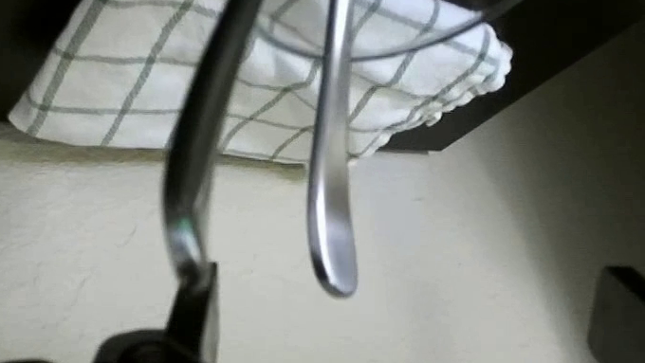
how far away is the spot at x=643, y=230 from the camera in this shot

approx. 681 millimetres

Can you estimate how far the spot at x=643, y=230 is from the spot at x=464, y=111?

approx. 302 millimetres

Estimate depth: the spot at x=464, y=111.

approx. 483 millimetres

